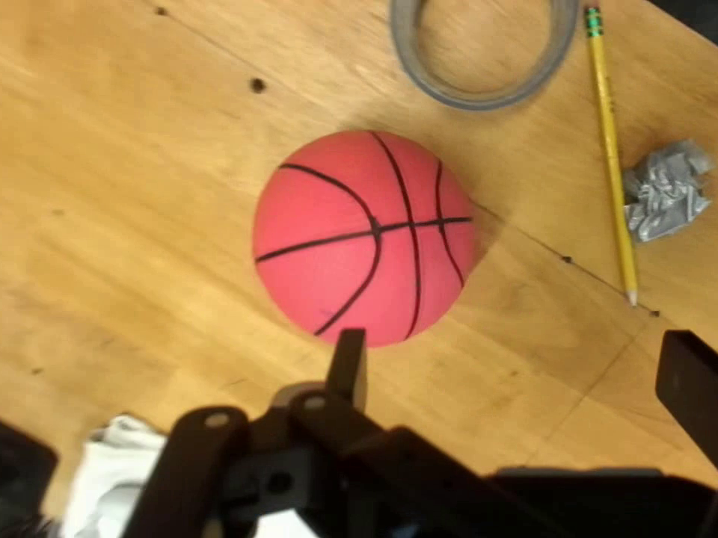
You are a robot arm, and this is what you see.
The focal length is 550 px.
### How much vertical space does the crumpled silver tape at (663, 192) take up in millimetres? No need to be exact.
~28 mm

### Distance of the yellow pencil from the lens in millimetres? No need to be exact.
~298 mm

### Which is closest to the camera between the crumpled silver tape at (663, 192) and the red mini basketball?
the red mini basketball

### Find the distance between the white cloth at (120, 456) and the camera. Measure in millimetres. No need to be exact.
~457 mm

